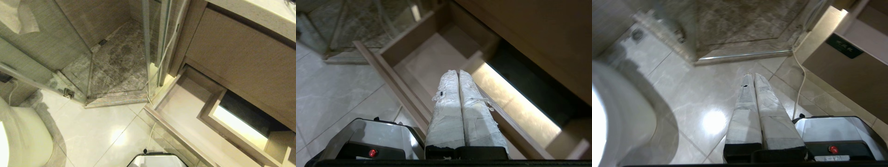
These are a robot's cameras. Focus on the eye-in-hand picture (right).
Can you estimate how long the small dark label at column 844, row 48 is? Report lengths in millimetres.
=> 100 millimetres
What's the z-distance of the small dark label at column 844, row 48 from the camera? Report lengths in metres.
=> 0.46 metres
